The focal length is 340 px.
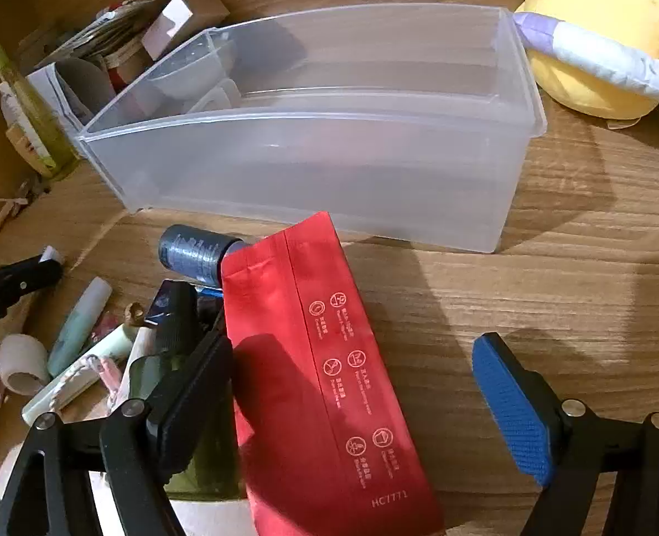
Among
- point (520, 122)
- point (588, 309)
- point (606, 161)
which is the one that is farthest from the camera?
point (606, 161)

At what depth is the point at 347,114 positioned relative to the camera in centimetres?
10.5

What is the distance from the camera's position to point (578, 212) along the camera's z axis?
0.145 metres

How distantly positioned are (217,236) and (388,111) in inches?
3.92

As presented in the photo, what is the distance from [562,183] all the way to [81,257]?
1.121 ft

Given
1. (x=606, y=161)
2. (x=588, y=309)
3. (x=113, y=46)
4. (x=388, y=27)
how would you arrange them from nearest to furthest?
1. (x=588, y=309)
2. (x=606, y=161)
3. (x=388, y=27)
4. (x=113, y=46)

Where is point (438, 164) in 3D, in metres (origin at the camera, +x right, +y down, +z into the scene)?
(0.038, -0.036, 0.112)

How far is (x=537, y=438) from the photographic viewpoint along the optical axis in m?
0.059

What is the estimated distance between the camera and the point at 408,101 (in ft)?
0.744

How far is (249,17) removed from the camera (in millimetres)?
296

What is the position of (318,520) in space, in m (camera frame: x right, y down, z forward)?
(-0.004, 0.068, 0.074)

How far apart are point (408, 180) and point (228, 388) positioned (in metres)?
0.098

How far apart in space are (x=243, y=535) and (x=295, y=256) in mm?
116

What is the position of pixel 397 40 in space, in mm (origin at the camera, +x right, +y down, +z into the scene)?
(48, -166, 206)

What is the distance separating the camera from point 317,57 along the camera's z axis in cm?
23.9

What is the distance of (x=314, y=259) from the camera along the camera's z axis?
12.8 centimetres

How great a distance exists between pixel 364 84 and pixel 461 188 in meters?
0.177

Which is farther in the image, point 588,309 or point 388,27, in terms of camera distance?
point 388,27

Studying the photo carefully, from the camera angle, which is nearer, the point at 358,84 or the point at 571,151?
the point at 571,151

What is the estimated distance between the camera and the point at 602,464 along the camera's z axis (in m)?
0.048

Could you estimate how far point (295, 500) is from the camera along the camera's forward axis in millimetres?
78

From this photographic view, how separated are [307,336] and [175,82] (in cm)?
24.4
